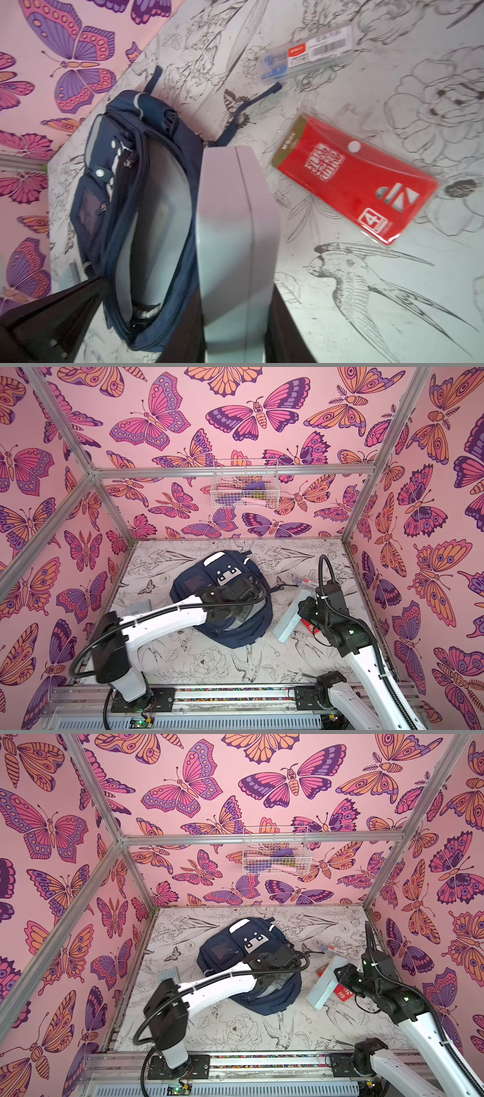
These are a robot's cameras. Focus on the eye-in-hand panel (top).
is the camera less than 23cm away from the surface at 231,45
No
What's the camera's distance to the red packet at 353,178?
24.2cm
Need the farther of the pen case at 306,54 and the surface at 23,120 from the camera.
The surface at 23,120
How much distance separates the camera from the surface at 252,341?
7.9cm
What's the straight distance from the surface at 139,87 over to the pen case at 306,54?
40.2cm
